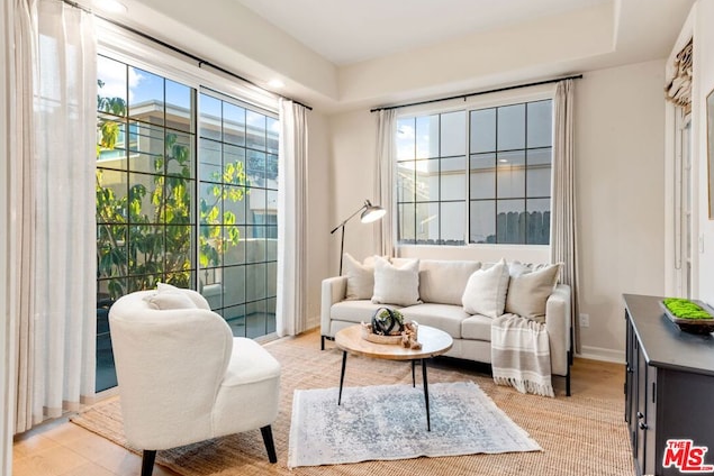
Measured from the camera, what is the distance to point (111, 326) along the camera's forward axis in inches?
70.8

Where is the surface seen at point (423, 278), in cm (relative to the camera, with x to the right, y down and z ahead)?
(65, 40, 389)

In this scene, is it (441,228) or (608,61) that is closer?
(608,61)

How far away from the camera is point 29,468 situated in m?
1.96

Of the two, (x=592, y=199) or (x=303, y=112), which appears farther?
(x=303, y=112)

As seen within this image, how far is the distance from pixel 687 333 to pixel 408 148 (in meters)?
3.41

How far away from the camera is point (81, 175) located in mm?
2478

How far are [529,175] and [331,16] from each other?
2.38 m

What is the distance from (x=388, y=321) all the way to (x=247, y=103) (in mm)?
2681

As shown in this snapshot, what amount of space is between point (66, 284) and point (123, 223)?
1.96 ft

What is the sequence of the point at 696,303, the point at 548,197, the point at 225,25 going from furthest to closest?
the point at 548,197 > the point at 225,25 > the point at 696,303

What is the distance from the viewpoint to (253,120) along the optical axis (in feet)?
13.3

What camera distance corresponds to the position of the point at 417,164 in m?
4.54

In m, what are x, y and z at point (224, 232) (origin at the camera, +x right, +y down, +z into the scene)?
(-1.24, -0.05, 3.72)

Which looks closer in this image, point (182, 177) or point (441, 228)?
point (182, 177)

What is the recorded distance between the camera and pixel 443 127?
4.39 m

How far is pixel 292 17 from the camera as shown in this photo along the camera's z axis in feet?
11.3

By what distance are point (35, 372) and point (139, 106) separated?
6.32 ft

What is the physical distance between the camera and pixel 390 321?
2.50 metres

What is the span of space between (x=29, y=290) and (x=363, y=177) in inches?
131

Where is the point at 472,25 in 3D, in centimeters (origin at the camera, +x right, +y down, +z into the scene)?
(104, -192, 359)

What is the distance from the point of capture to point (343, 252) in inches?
194

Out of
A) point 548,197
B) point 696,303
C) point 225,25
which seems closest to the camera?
point 696,303
